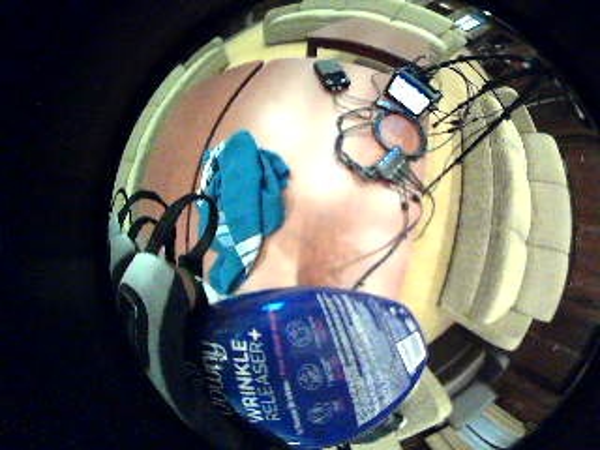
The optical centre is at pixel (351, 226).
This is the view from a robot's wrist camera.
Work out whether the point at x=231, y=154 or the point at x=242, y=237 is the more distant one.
The point at x=242, y=237
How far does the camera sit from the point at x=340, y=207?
327 millimeters
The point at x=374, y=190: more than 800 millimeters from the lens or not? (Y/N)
N
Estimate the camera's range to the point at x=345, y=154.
303 millimeters
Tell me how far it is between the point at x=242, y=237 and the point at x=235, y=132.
296 millimeters
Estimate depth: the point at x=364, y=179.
330 millimeters
